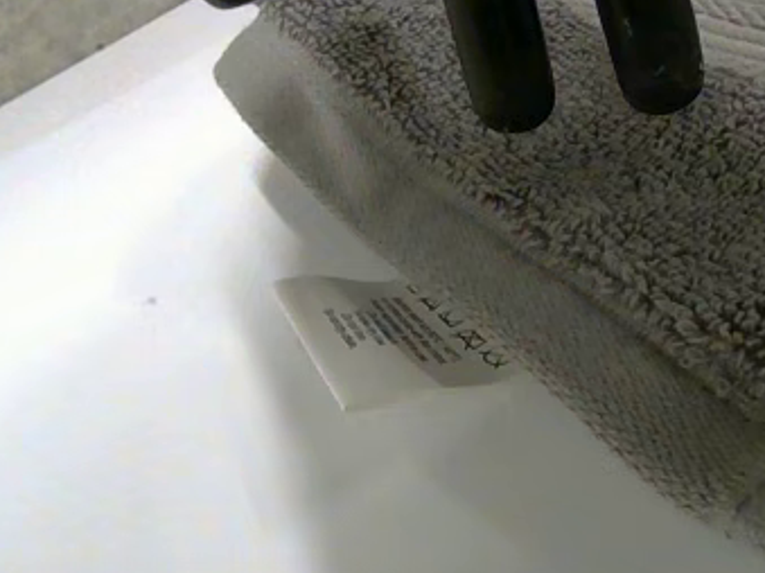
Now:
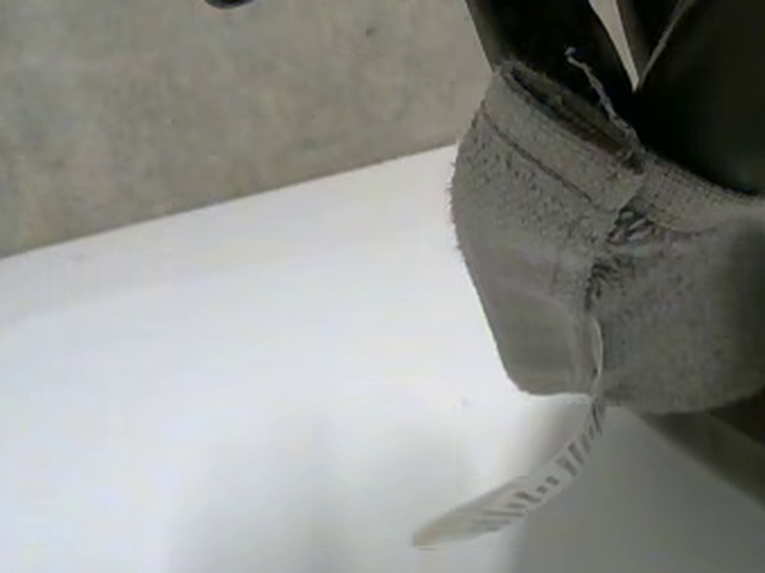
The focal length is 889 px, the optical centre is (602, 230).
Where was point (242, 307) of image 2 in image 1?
out of view
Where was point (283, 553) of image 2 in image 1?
out of view
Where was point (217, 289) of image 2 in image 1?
out of view
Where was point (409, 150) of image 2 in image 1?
[140, 20]
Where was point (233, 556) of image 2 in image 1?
out of view
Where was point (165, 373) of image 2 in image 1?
out of view
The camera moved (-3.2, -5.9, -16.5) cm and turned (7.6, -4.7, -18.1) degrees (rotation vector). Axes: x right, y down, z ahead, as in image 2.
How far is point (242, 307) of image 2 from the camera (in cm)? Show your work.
Same point in image 1: out of view, so can't triangulate
Depth ≈ 49.3 cm
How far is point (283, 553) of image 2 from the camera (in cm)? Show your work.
Same point in image 1: out of view, so can't triangulate
Depth ≈ 29.9 cm
